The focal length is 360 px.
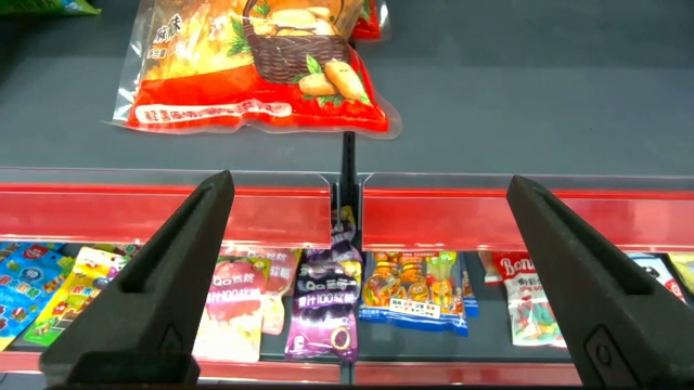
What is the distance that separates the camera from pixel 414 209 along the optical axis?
0.190 m

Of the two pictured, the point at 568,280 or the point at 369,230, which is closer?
the point at 568,280

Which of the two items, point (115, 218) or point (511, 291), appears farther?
point (511, 291)

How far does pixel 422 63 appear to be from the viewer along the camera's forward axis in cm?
26.4

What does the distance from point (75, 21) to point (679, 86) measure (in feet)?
1.575

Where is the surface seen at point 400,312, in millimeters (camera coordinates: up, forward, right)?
(-150, 488, 76)

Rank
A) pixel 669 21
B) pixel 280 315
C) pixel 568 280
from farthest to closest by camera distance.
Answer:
pixel 280 315 → pixel 669 21 → pixel 568 280

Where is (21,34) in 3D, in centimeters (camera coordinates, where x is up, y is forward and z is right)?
(14.3, 30.2, -27.3)

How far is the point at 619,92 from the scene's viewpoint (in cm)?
24.0

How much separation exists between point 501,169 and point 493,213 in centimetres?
2.5

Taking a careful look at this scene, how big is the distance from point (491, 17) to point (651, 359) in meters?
0.317

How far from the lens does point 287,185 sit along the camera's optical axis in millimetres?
194

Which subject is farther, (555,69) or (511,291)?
(511,291)

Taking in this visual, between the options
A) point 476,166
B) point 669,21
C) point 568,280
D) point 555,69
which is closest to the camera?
point 568,280

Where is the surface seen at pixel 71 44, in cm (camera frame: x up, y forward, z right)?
(12.9, 28.9, -22.3)

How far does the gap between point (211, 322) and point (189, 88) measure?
1.268 feet

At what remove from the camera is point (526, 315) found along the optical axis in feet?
1.623

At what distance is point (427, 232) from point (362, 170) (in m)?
0.049

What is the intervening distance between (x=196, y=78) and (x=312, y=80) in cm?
6.7

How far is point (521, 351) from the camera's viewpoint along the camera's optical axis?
478mm

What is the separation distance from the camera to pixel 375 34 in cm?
29.0

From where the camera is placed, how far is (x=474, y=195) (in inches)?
7.33

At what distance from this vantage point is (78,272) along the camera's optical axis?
539 mm
